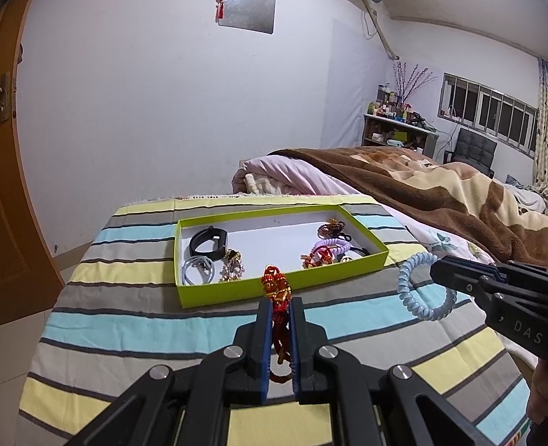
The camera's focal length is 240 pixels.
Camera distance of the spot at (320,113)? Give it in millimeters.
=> 1800 mm.
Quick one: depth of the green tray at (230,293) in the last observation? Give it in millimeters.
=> 247 mm.
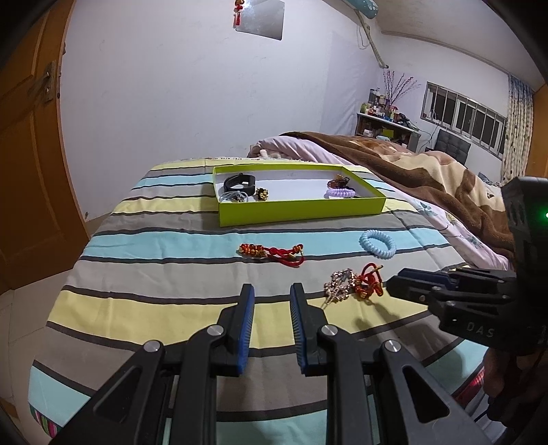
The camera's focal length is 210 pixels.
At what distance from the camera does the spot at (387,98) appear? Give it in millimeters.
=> 1968 mm.
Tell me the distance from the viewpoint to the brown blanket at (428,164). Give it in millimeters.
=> 669 mm.
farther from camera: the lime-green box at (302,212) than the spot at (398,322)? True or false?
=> True.
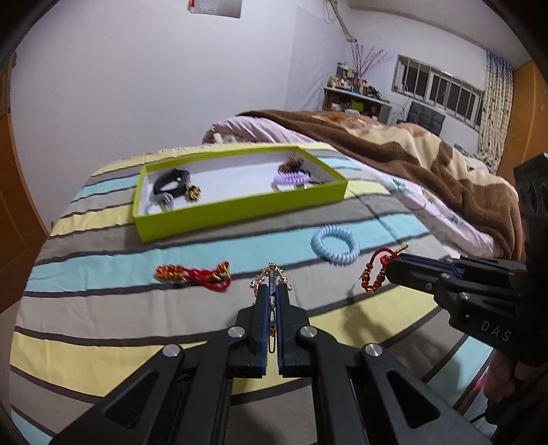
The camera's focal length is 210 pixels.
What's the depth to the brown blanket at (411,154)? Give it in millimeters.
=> 628 mm.
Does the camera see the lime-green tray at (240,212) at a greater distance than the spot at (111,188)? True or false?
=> False.
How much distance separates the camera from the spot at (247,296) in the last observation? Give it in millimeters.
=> 171 mm.
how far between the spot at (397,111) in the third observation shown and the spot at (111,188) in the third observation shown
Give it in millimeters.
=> 2741 mm.
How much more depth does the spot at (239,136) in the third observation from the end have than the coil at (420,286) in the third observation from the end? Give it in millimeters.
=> 1148 mm.
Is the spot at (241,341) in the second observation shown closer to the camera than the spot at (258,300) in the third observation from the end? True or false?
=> True.
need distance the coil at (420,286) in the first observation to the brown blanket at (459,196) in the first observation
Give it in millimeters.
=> 601 mm.
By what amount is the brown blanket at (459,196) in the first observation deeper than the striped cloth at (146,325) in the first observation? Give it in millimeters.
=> 439 mm.
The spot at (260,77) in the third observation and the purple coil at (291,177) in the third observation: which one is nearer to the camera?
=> The purple coil at (291,177) in the third observation.
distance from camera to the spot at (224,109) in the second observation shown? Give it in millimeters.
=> 1182 mm.
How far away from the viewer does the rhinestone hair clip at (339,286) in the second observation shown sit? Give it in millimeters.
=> 201 mm.
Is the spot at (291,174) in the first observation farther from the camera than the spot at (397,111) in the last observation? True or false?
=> False.
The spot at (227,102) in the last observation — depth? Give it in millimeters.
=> 1266 mm.
